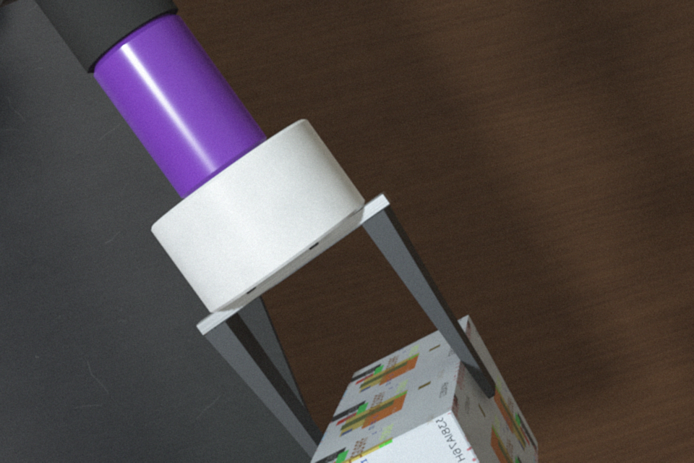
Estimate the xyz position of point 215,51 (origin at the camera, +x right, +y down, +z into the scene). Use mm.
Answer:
(-190, -260, 1927)

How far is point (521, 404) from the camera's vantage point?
157.2cm

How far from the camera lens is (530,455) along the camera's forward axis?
637mm

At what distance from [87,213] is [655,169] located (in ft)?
3.764

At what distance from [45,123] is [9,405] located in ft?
0.712

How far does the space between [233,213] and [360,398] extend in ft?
0.389

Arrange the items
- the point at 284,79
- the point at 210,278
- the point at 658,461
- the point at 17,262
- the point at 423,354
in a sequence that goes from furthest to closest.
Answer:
the point at 284,79 > the point at 658,461 > the point at 17,262 > the point at 423,354 > the point at 210,278

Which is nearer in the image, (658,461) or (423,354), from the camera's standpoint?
(423,354)

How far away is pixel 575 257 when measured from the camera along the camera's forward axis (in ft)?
5.627

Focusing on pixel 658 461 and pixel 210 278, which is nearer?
pixel 210 278

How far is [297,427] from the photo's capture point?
1.945 ft

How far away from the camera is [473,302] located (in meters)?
1.663

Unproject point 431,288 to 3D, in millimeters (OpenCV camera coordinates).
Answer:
(37, 25, 579)

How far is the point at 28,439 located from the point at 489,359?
0.851 ft

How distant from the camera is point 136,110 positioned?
571mm

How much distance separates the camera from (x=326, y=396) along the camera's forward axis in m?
1.568

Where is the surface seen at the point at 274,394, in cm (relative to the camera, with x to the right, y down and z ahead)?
(-3.2, 7.2, 59.1)

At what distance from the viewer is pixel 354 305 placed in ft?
5.422

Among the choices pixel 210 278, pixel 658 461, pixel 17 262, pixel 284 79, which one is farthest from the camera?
pixel 284 79

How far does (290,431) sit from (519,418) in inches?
5.14

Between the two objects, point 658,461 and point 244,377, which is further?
point 658,461

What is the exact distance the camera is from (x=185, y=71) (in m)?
0.568

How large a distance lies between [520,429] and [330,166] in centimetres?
17.0
